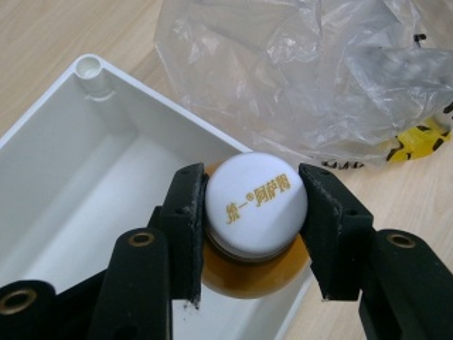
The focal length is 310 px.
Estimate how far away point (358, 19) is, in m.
0.21
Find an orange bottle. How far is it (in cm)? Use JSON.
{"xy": [255, 206], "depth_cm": 9.1}
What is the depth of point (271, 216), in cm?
9.0
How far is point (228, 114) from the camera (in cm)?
22.5
